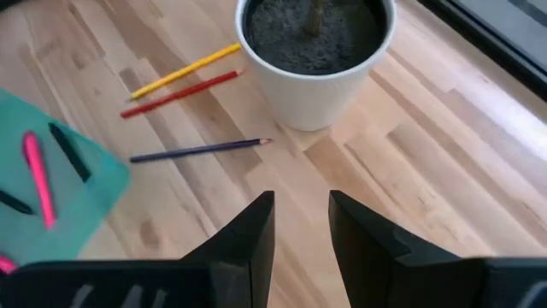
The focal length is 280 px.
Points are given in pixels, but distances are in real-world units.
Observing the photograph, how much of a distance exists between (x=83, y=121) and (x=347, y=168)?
34.8 centimetres

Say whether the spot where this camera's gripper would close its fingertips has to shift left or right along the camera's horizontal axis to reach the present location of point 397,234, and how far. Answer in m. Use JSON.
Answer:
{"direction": "right", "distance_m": 0.020}

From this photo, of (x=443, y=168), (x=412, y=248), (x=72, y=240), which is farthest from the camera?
(x=443, y=168)

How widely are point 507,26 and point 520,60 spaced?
0.059 m

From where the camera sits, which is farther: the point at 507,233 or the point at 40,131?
the point at 40,131

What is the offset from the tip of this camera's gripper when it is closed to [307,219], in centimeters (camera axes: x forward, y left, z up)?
(19.9, -2.2, -5.3)

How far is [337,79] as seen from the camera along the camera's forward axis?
20.6cm

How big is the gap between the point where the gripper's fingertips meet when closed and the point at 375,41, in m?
0.188

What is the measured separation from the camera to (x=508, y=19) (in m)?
0.370

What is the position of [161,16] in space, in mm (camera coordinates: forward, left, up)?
(417, 179, 210)

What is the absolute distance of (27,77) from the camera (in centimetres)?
39.3

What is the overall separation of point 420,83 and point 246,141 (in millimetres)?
236

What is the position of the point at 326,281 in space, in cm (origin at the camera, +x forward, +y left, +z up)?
(28.6, -5.0, -13.1)

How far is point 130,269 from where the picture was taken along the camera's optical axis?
0.034 metres

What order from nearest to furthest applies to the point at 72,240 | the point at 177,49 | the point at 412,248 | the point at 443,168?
the point at 412,248 < the point at 72,240 < the point at 443,168 < the point at 177,49

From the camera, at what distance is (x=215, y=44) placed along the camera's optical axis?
15.51 inches

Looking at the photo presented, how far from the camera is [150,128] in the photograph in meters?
0.355

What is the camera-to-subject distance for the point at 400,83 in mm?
357

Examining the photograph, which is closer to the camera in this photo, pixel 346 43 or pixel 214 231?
pixel 346 43

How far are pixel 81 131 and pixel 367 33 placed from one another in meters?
0.364

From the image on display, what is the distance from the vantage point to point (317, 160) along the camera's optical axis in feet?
1.082

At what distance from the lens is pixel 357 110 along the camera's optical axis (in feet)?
1.142

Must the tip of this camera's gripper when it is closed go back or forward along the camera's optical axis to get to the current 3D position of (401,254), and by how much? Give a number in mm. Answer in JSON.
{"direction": "back", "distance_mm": 49}

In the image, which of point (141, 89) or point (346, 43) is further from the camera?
point (141, 89)

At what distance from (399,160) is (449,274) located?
30.4 cm

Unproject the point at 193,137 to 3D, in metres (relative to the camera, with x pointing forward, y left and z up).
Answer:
(0.348, 0.107, 0.022)

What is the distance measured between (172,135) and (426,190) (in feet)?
1.024
